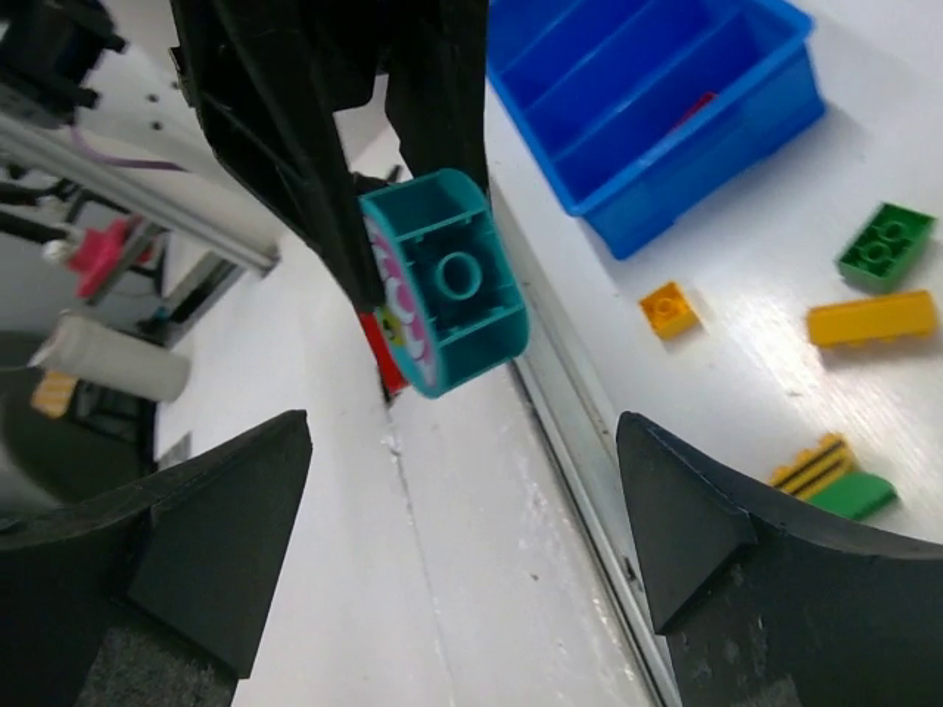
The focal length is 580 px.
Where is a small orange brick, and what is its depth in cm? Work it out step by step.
Position in the image: (666, 308)
Edge pixels: (656, 291), (680, 332)
Span in the image = √((680 - 656)² + (332 - 291)²) = 48 px
True span ≈ 3.6 cm
Distance from the camera = focal length × true span / span in the image = 580 × 3.6 / 48 = 43.5 cm
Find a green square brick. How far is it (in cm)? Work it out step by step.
Position in the image: (889, 246)
Edge pixels: (863, 229), (912, 265)
Span in the image = √((912 - 863)² + (265 - 229)²) = 61 px
True span ≈ 3.5 cm
Distance from the camera = focal length × true span / span in the image = 580 × 3.5 / 61 = 33.3 cm
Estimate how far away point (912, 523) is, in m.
0.312
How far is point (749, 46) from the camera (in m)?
0.457
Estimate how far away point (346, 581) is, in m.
0.551
